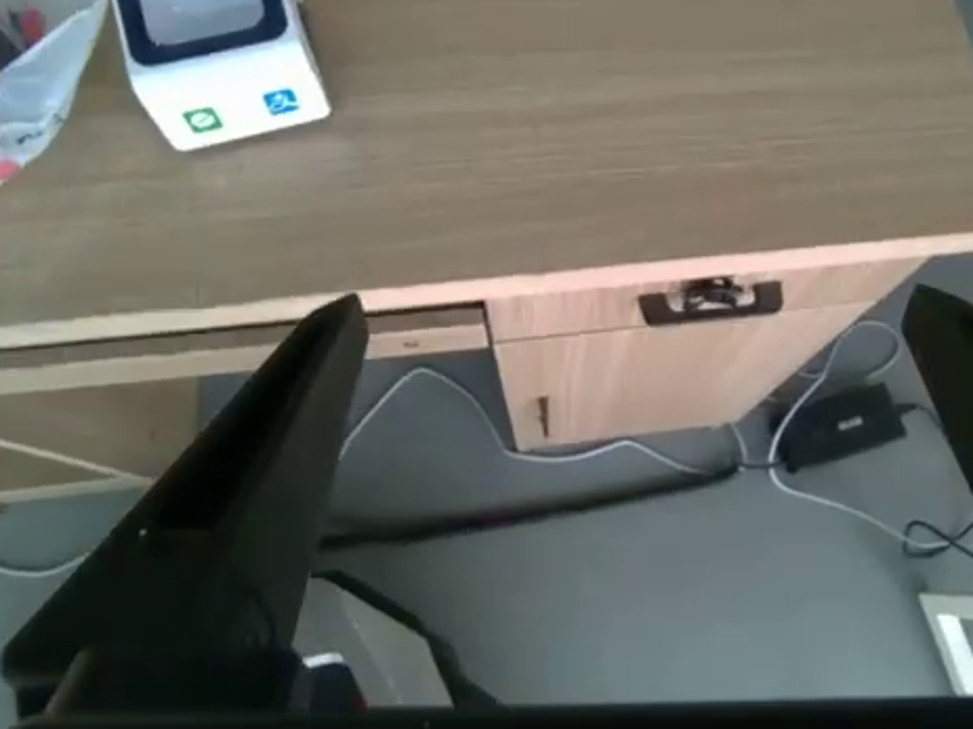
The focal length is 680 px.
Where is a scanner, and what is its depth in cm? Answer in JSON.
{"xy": [211, 47], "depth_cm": 36.6}
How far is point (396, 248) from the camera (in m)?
0.401
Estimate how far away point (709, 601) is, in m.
1.064
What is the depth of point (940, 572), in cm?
111.3
